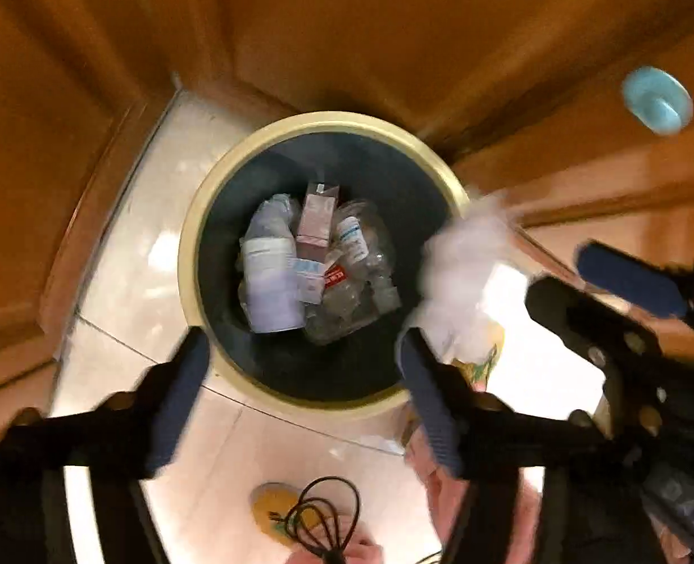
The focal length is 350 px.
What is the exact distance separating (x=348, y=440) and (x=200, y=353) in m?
0.476

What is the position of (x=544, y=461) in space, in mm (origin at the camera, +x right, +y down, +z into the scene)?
(50, 46, 69)

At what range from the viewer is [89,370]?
1.430ft

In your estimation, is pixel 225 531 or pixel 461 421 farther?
pixel 225 531

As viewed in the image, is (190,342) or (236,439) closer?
(190,342)

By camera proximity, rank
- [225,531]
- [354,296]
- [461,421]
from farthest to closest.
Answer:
[225,531], [354,296], [461,421]

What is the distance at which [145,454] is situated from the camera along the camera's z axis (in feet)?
0.203

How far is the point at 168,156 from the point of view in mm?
434

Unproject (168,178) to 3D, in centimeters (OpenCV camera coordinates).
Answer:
(-25.5, -14.5, 43.8)

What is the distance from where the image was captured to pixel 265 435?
1.604 feet

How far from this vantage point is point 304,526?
1.511 ft

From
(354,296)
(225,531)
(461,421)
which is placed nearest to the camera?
(461,421)

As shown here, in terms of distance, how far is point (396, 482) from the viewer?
537 mm

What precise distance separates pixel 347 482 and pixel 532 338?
0.393 m

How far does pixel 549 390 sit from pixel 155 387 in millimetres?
691

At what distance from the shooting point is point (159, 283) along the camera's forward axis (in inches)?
17.91

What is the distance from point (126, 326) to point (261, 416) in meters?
0.245

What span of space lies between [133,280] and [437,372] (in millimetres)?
486

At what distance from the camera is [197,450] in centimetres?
46.8

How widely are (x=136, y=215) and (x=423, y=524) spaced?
2.508 feet

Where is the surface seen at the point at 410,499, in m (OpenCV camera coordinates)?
(0.127, 0.406, 0.550)

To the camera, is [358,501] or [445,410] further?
[358,501]

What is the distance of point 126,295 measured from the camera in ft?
1.459
